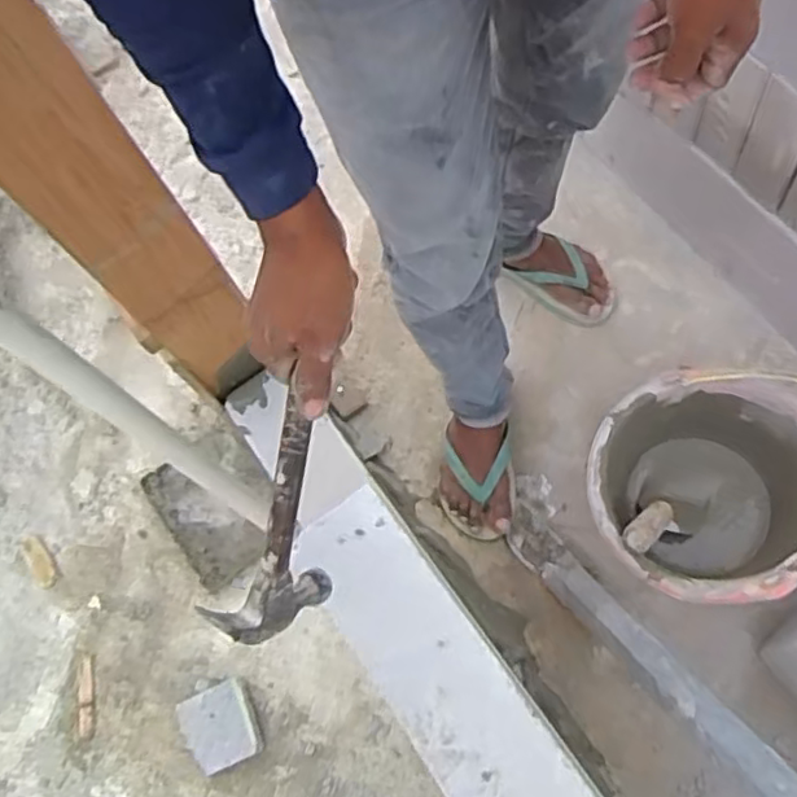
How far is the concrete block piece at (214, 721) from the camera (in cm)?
101.4
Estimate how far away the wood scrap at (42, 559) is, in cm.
113.1
